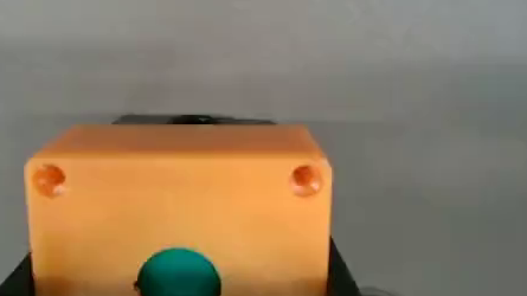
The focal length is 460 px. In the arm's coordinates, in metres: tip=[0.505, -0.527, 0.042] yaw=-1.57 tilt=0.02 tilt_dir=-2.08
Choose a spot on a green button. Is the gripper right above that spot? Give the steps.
Green button: pixel (178, 283)
Spot straight below the gripper: (190, 246)
Error right in the image ≈ -0.001 m
Error up in the image ≈ 0.007 m (measured in the arm's xy plane; from this camera angle, the point appears below the landing spot)
Image right, in the arm's axes = (cos(yaw), sin(yaw)) = (cos(-1.57), sin(-1.57)) = (0.001, -1.000)
Image up, in the arm's axes = (-sin(yaw), cos(yaw)) = (1.000, 0.001)
Move = error right × image right + error up × image up = -0.001 × (0.001, -1.000) + 0.007 × (1.000, 0.001) = (0.007, 0.001) m
Target = tip + move = (0.505, -0.527) + (0.007, 0.001) = (0.512, -0.526) m
Length of the move = √(0.007² + 0.001²) = 0.007 m
Lined up (within 0.02 m)? 0.007 < 0.02, so yes
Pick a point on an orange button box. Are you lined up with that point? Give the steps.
Orange button box: pixel (178, 238)
Spot straight below the gripper: (190, 246)
Error right in the image ≈ -0.001 m
Error up in the image ≈ 0.020 m
Image right, in the arm's axes = (cos(yaw), sin(yaw)) = (cos(-1.57), sin(-1.57)) = (0.001, -1.000)
Image up, in the arm's axes = (-sin(yaw), cos(yaw)) = (1.000, 0.001)
Move = error right × image right + error up × image up = -0.001 × (0.001, -1.000) + 0.020 × (1.000, 0.001) = (0.020, 0.001) m
Target = tip + move = (0.505, -0.527) + (0.020, 0.001) = (0.525, -0.526) m
Length of the move = √(0.020² + 0.001²) = 0.02002 m
Lined up (within 0.02 m)? 0.02002 ≥ 0.02, so no
